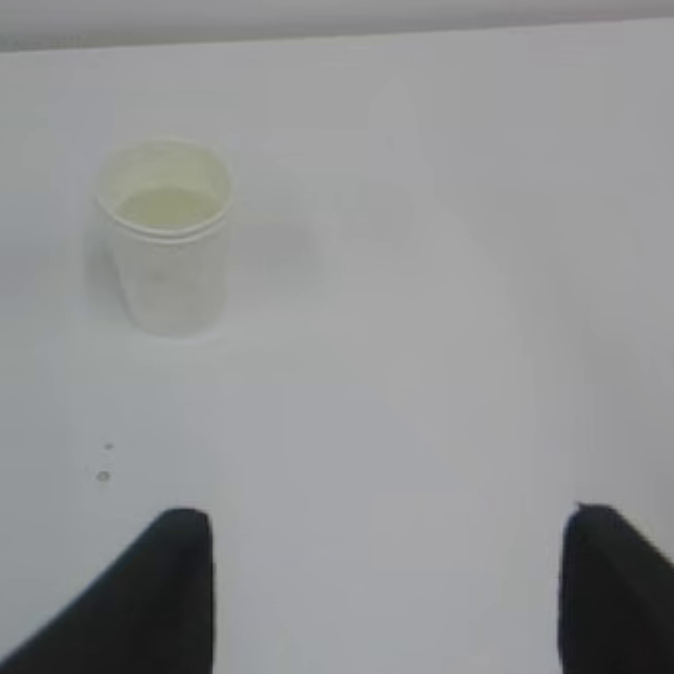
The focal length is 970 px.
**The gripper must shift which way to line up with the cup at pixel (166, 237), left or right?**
left

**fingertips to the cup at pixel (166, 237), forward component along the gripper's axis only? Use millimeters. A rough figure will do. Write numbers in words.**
three hundred forty-nine millimetres

